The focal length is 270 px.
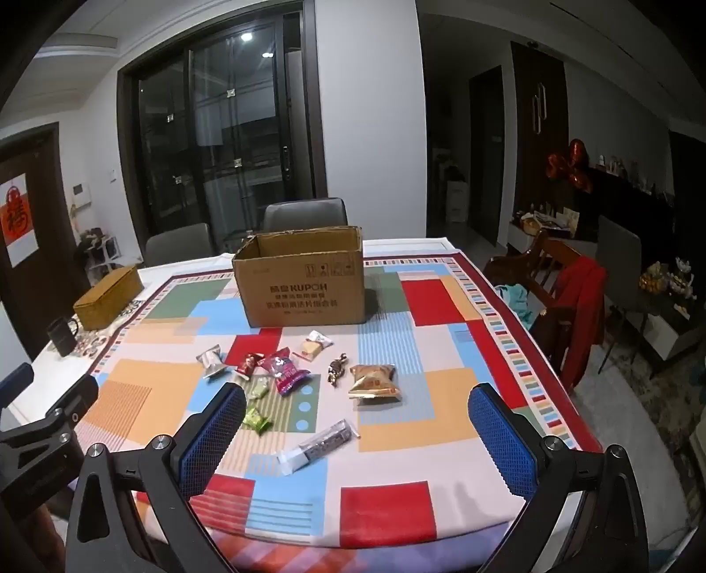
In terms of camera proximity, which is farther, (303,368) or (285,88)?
(285,88)

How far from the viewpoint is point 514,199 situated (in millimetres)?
2161

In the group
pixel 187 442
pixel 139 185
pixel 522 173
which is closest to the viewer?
pixel 187 442

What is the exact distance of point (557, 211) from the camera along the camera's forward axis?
82.09 inches

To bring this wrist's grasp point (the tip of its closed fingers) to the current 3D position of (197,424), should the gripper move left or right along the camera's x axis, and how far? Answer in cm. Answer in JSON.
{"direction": "left", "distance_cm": 5.4}

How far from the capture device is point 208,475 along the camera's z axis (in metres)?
0.066

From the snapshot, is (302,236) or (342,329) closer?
(342,329)

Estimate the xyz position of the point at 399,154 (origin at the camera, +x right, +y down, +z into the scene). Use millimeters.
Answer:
(239, -850, 1374)

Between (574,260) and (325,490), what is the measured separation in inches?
33.67

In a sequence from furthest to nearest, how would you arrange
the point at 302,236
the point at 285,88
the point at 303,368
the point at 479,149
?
1. the point at 479,149
2. the point at 285,88
3. the point at 302,236
4. the point at 303,368

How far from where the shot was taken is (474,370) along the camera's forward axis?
0.390 m

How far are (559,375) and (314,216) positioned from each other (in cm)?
110.3

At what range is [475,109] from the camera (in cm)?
254.7

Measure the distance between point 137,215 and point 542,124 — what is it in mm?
3545

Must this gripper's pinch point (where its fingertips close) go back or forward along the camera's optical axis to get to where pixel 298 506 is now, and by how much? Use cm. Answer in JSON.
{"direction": "forward", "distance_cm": 10.0}

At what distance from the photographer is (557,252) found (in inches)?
27.70

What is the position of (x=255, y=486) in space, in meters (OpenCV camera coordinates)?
(-0.118, 0.213, 0.248)

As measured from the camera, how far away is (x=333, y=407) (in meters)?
0.355

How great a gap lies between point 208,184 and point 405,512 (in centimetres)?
198.5

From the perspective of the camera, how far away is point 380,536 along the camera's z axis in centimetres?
19.6

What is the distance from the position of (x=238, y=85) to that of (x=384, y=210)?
1277mm

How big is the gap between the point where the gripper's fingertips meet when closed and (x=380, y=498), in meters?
0.203

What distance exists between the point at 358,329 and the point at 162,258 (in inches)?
39.51

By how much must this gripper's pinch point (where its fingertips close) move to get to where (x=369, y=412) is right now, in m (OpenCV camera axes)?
(0.016, 0.109, 0.216)

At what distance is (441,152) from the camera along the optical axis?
334.9 centimetres

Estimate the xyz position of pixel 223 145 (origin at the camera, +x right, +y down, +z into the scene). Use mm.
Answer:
(-872, -1029, 1398)
